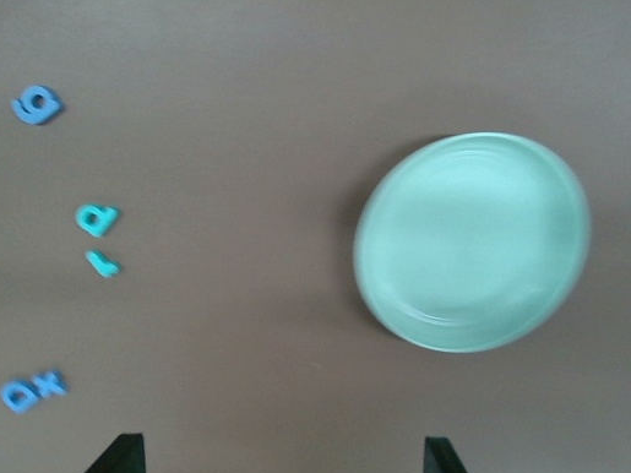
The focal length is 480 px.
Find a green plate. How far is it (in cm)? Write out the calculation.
Position in the image: (473, 230)
Edges: (355, 242), (587, 242)
Apparent size = 587 − 355 = 232 px
Physical size ≈ 20.1 cm
Distance from the camera = focal length × physical size ÷ apparent size = 480 × 20.1 ÷ 232 = 41.6 cm
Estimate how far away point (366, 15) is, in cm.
36.5
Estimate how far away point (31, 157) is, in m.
0.394
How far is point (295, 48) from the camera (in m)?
0.371
